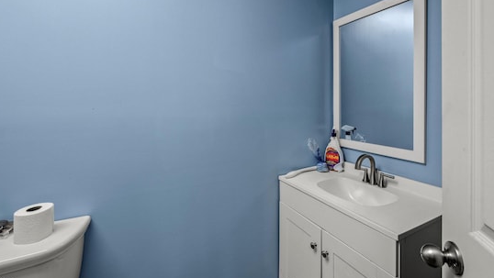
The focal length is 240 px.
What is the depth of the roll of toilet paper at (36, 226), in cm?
81.1
